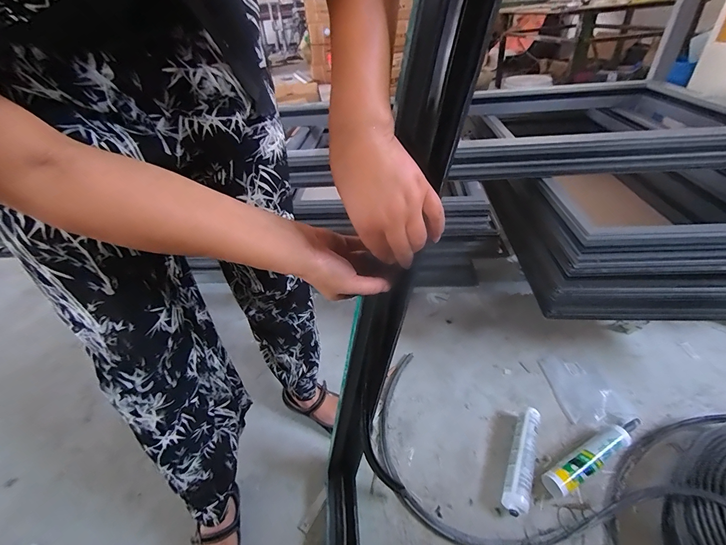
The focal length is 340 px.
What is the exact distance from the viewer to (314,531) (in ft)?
2.26

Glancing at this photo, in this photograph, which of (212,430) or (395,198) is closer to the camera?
(395,198)

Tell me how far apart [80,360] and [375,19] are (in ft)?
4.87

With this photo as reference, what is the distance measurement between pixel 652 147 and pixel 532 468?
2.606 ft

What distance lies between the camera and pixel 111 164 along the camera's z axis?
0.30 meters

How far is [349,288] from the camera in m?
0.39

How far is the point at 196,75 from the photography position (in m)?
0.42

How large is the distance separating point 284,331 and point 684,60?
106.87 inches

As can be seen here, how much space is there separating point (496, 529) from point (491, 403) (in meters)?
0.28

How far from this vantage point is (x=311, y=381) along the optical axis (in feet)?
2.68

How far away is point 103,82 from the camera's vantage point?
35.5cm

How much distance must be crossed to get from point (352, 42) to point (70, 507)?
1.13 m

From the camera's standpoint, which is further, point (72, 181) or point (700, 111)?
point (700, 111)

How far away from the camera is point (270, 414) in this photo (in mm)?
915

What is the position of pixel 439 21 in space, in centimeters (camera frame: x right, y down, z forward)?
(6.2, -20.3, 27.8)

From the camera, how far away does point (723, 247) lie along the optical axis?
0.65m

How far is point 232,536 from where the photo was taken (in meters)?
0.65

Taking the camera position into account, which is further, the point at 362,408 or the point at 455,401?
the point at 455,401

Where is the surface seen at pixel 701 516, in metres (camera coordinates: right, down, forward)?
(0.590, 0.426, 0.600)

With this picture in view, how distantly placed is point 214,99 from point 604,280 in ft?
2.52

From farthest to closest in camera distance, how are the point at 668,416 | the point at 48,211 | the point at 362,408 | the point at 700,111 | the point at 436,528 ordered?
the point at 700,111, the point at 668,416, the point at 436,528, the point at 362,408, the point at 48,211

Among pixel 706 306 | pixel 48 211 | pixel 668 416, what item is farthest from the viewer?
pixel 668 416

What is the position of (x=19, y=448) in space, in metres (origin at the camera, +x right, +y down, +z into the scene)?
(-0.936, 0.478, 0.938)
